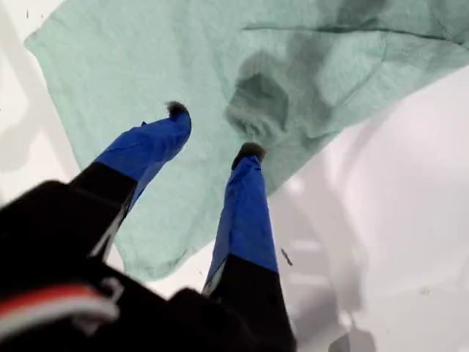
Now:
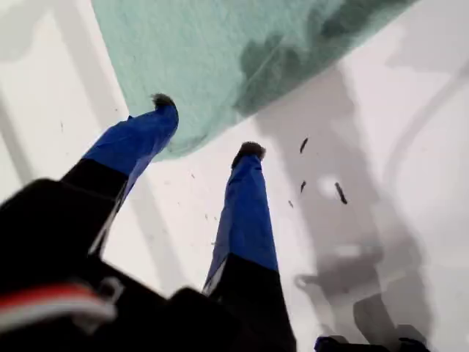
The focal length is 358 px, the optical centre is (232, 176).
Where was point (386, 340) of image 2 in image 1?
out of view
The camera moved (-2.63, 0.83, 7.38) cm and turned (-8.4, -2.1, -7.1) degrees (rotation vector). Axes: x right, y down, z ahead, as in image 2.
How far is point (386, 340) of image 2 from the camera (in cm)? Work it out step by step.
In image 1: out of view, so can't triangulate
Estimated depth ≈ 25.4 cm
